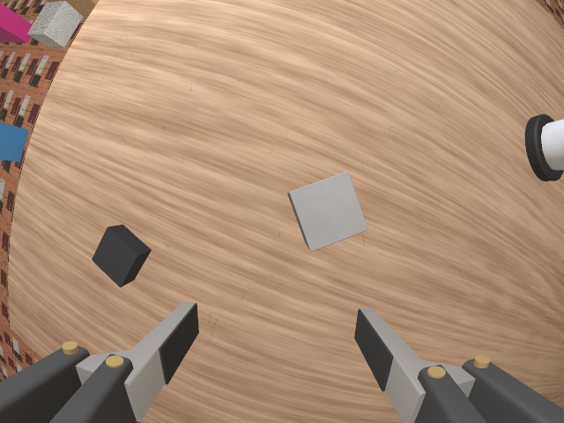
alignment move for the block @ <328, 211>?

right 3.5 centimetres and up 3.9 centimetres

By how much, and which way, is the block @ <121, 255> off to the side of the gripper?

left 14.0 centimetres

In this wrist-cam shot, is pixel <160, 230> right of the fingers? Yes or no?

no

Shift the hand to face pixel <252, 337>: how much over and up or down?

left 2.6 centimetres and down 8.5 centimetres

how far to pixel <280, 125> from the fingertips

approximately 17.7 centimetres

Still short of the block @ <328, 211> after the jaws advance 18 centimetres straight ahead? Yes or no?

no

